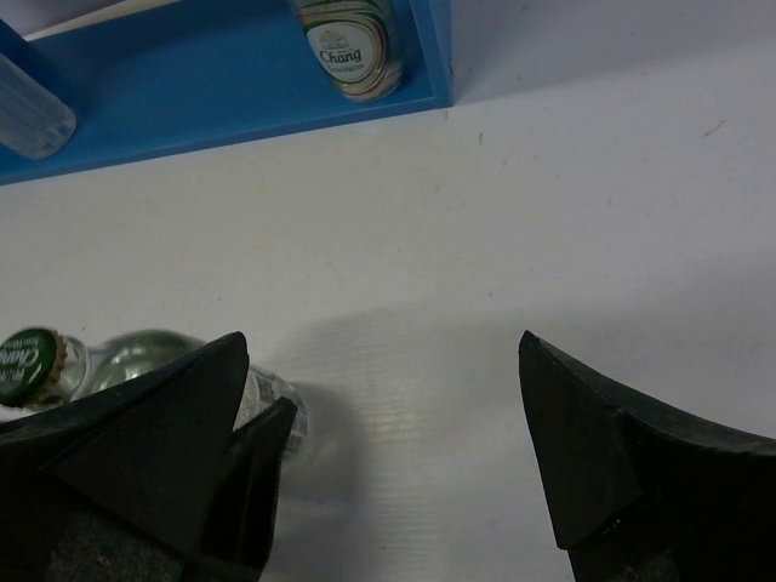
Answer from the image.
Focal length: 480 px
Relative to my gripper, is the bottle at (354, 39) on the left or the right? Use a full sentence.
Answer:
With the gripper as reference, the bottle at (354, 39) sits to the left.
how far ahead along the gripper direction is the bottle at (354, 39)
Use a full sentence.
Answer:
The remaining forward travel before the fingers are even with the bottle at (354, 39) is 24.6 centimetres.
